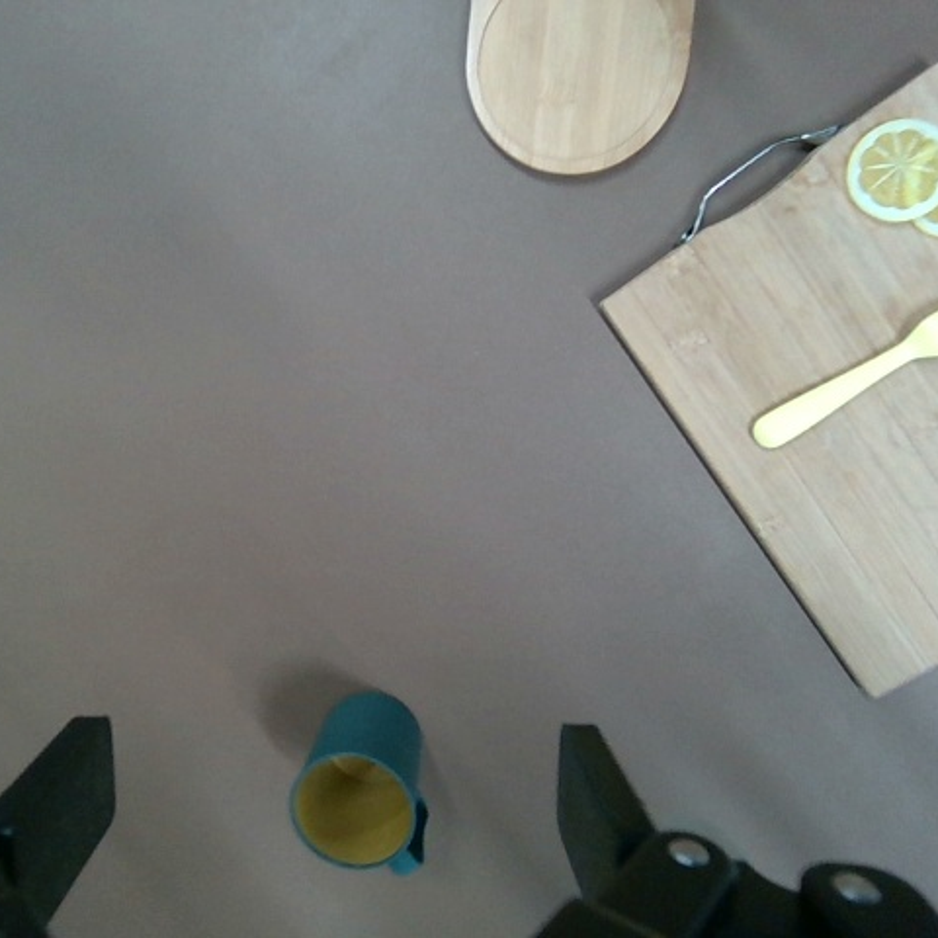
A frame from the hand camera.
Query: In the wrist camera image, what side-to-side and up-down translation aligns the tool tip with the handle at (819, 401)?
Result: right 287 millimetres / up 83 millimetres
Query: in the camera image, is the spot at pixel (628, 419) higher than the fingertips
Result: yes
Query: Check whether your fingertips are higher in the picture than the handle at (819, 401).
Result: no
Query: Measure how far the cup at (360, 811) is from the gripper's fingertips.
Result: approximately 406 millimetres
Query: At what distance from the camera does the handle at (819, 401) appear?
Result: approximately 479 millimetres
